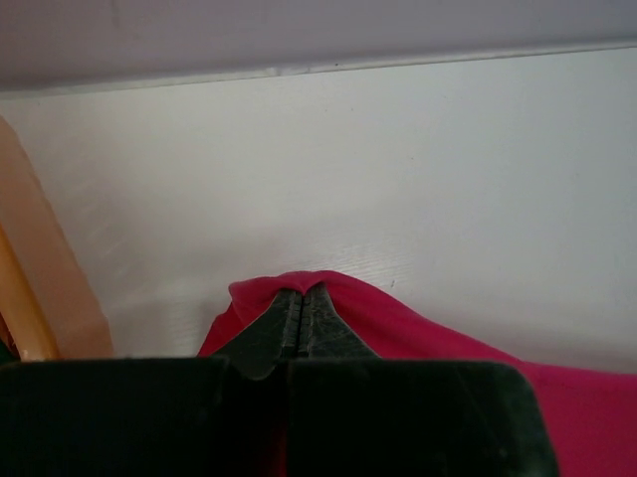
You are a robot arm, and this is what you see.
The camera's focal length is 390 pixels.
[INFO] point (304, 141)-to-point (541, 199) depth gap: 6.1 cm
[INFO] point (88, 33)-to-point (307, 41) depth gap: 6.3 cm
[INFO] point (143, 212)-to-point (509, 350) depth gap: 6.7 cm
